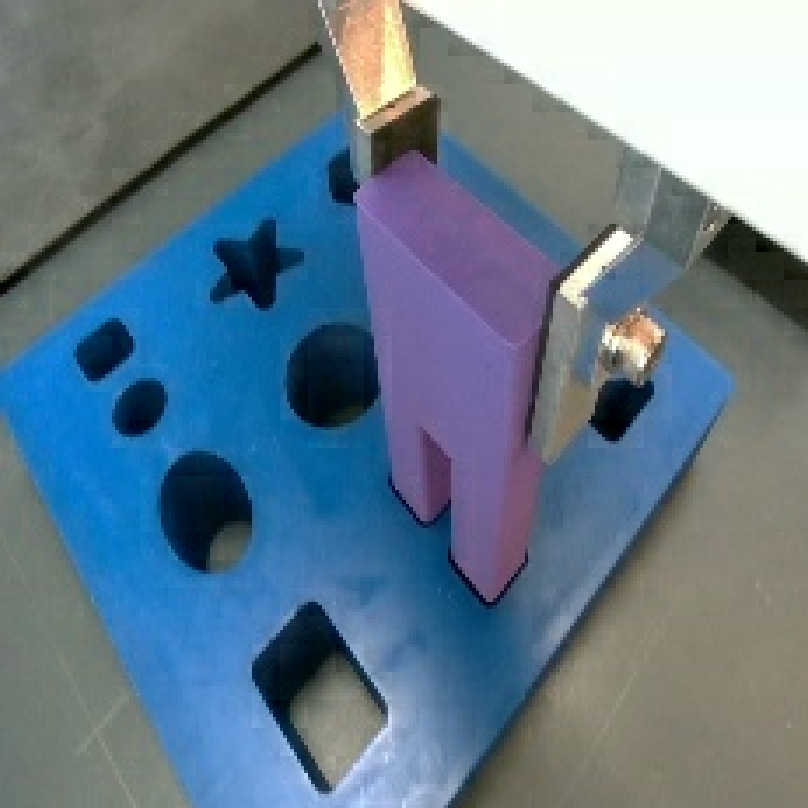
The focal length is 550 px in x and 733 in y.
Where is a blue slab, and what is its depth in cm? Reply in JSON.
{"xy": [449, 669], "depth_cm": 18.5}
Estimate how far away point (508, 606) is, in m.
0.194
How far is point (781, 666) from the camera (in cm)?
23.1
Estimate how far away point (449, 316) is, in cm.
13.4
